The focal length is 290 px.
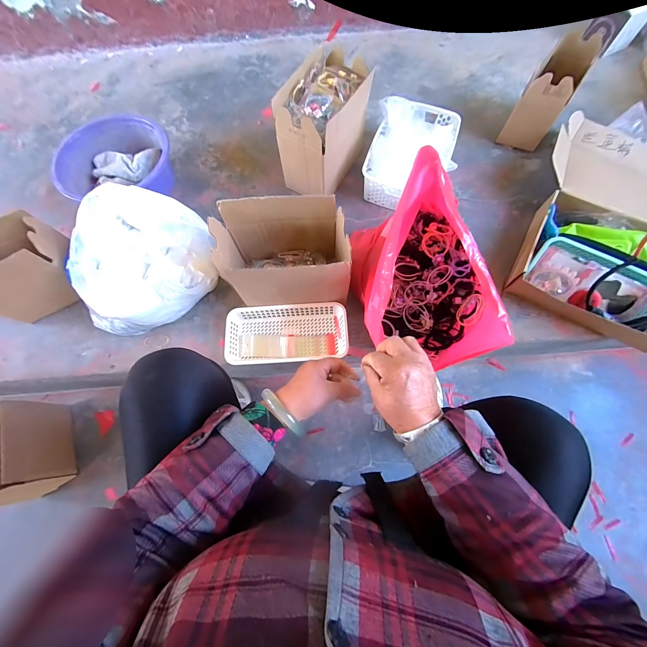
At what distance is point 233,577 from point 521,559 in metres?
0.24

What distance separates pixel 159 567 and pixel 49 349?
0.70 meters

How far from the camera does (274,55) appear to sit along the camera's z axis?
40.27 inches

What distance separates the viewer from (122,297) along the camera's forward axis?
0.59 m

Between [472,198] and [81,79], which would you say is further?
[81,79]

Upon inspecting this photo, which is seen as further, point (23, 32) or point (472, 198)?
point (23, 32)

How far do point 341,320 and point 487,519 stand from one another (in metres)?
0.46

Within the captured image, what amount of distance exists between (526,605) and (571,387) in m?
0.77

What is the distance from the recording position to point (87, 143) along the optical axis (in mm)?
764

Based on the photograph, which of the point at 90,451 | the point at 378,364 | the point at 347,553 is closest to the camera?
the point at 347,553

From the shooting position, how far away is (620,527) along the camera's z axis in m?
0.69

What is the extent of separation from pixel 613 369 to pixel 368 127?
1021 millimetres

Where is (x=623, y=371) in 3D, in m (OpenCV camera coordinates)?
(0.855, 0.137, 0.814)

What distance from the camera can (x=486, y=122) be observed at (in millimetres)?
901

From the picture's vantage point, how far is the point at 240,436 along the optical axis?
1.062 ft

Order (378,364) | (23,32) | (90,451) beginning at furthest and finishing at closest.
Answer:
(23,32), (90,451), (378,364)

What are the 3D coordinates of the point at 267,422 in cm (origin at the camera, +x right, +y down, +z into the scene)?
(-6.6, 11.7, 33.9)

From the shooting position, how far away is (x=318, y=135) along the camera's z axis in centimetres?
60.8

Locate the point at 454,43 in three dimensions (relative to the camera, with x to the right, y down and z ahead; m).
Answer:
(0.466, -0.996, 1.016)

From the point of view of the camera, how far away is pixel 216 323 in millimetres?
684

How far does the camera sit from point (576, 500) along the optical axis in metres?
0.32

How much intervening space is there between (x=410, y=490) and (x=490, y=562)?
5.63 inches

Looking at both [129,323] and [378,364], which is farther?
[129,323]
